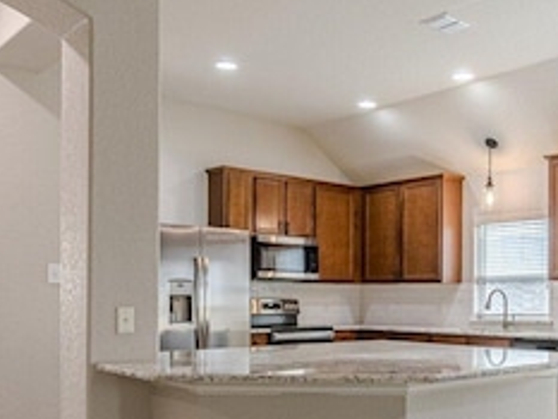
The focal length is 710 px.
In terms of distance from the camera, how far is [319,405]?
2.91 meters

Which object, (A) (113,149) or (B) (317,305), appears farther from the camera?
(B) (317,305)

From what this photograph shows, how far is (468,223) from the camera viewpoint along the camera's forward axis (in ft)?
23.4

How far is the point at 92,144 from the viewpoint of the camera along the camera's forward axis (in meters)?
3.28

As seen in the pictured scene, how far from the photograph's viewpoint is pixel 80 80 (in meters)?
3.41

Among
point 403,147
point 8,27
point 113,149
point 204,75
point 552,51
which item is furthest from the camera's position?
point 403,147

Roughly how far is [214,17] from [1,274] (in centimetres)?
211

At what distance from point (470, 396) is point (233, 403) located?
1.09 meters

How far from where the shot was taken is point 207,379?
2713 mm

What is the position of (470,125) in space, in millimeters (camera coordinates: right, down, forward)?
(1793, -756, 6500)

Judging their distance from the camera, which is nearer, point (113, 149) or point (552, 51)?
point (113, 149)

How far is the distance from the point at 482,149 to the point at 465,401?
4035 millimetres

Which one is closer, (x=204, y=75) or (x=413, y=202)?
(x=204, y=75)

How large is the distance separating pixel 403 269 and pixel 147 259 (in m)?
4.44

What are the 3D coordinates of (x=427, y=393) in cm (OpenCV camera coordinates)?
(65, 81, 295)

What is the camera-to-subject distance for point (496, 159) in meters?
6.73

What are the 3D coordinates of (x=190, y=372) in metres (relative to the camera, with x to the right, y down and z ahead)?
(-0.34, 0.65, 2.78)

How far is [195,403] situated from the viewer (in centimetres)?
298

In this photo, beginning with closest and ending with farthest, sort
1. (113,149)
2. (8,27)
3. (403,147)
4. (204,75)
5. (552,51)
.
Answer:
(113,149) < (8,27) < (552,51) < (204,75) < (403,147)

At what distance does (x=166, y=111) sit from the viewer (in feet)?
22.4

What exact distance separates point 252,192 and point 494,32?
291cm

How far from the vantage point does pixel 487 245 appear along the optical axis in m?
7.00

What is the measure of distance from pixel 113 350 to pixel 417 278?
4513 millimetres
